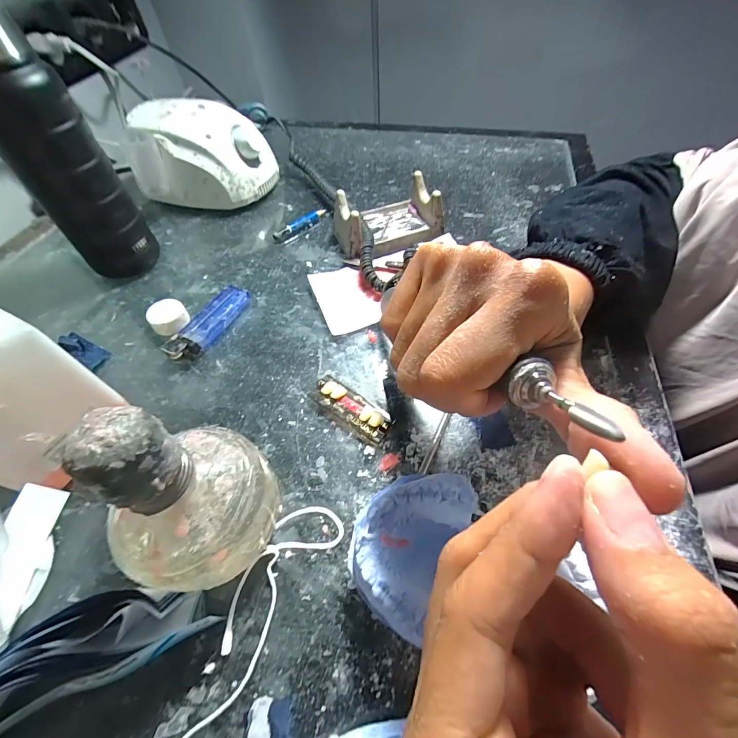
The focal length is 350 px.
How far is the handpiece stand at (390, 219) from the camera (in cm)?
34.1
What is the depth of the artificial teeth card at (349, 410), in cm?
23.5
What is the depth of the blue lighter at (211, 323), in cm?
28.6
